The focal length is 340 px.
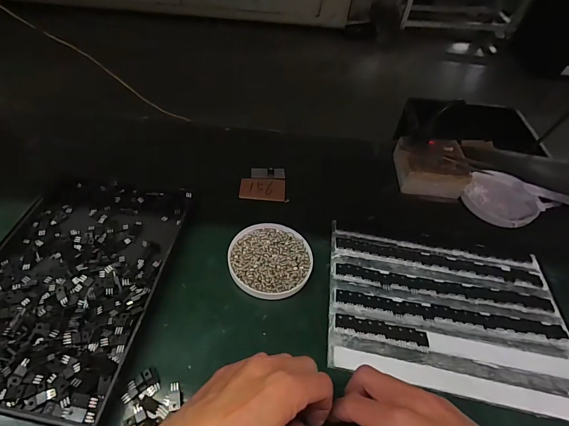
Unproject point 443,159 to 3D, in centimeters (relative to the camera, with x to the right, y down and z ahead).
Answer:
(23.1, -7.9, 52.2)

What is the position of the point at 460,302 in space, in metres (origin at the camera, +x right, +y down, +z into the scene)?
(0.190, 0.098, 0.390)

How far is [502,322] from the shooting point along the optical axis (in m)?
0.376

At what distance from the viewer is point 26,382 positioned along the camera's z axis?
27.9 centimetres

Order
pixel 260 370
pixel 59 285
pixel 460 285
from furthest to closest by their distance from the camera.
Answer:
pixel 460 285 → pixel 59 285 → pixel 260 370

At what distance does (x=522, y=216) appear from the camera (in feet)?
1.631

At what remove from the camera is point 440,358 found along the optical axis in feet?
1.151

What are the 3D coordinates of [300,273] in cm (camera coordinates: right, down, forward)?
(1.7, 7.0, 39.3)

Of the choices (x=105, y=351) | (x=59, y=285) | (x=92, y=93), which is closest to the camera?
(x=105, y=351)

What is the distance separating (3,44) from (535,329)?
2.092 metres

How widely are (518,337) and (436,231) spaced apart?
0.661 feet

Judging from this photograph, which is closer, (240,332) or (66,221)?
(240,332)

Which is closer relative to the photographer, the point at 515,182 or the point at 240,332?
the point at 240,332

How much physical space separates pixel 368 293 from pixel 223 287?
0.529 feet

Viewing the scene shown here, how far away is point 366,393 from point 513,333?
0.189 m

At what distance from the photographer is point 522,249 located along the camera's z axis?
46.4 centimetres

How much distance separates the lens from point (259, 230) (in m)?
0.431

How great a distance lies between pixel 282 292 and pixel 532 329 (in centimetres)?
25.7

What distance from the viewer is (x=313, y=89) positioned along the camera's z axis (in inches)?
73.71

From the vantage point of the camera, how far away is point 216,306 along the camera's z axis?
0.363 m

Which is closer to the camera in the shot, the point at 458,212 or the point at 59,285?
the point at 59,285

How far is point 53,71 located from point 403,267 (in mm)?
1960

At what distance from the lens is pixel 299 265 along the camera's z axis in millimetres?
398
